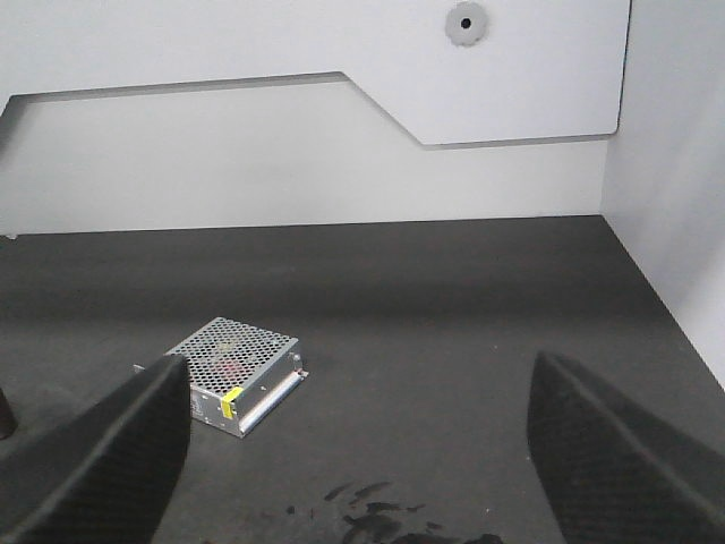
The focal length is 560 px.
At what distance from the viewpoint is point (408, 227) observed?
86.9 centimetres

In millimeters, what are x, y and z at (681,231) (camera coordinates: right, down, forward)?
(323, -24, 568)

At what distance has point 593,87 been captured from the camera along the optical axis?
2.444ft

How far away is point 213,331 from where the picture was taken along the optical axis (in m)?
0.573

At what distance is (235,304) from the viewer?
69.9 centimetres

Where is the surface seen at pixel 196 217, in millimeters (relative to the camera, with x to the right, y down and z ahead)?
(-273, -64, 938)

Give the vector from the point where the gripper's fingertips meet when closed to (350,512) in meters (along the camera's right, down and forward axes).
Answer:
(-0.007, 0.156, 0.287)

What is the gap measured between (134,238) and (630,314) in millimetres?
742

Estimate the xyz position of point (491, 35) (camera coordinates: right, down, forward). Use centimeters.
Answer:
(16.9, -28.4, 72.7)

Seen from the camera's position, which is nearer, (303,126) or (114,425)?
(114,425)

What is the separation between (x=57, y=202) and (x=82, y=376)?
48.3 centimetres

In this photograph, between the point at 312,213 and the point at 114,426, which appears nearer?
the point at 114,426

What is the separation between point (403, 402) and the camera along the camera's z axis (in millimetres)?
507

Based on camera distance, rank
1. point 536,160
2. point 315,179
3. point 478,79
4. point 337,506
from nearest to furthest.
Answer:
point 337,506, point 478,79, point 536,160, point 315,179

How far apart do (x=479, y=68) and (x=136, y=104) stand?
50.9 centimetres

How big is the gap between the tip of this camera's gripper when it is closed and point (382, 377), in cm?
43.2

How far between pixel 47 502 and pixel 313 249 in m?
0.759

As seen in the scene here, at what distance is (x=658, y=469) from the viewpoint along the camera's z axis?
7.5cm

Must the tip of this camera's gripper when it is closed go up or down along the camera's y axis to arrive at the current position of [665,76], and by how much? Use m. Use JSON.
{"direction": "up", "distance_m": 0.221}

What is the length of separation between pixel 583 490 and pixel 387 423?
0.412 metres

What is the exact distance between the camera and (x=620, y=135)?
756 millimetres

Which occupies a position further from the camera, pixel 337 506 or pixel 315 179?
pixel 315 179

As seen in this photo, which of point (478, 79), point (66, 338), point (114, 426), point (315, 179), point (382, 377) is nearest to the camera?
point (114, 426)

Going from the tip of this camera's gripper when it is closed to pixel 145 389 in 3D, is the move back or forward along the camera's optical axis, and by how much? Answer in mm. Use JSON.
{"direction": "back", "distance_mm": 24}

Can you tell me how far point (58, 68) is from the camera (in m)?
0.819

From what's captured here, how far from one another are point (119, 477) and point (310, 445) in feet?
1.356

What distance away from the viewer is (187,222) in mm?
945
